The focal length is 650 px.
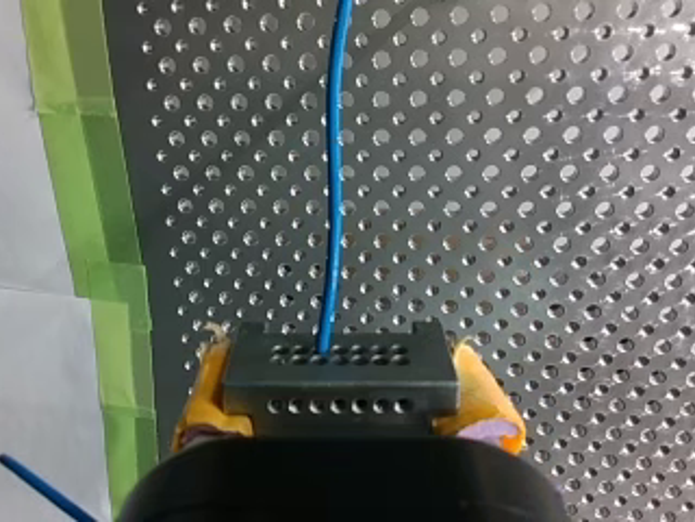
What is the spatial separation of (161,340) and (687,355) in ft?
1.06

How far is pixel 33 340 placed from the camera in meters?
0.45

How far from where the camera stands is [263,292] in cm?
40.7

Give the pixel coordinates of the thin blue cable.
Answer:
(337,196)

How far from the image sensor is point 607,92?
0.34 m

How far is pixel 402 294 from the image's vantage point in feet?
1.29

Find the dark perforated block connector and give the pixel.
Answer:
(339, 370)

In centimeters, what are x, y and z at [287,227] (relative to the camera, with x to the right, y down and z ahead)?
(-3.6, -2.0, 39.0)

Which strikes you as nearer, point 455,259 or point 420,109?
point 420,109

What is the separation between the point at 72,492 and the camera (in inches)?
19.48

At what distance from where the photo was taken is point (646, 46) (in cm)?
33.1

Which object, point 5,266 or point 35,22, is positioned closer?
point 35,22

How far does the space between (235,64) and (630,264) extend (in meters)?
0.24

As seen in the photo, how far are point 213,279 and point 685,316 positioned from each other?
27.7 centimetres

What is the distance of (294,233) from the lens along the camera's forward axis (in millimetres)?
390

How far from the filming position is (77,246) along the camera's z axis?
0.42m

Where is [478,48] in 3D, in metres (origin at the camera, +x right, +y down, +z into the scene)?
(0.067, -0.108, 0.342)

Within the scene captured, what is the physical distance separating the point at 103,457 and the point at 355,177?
28.5 centimetres

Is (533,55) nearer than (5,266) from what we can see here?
Yes
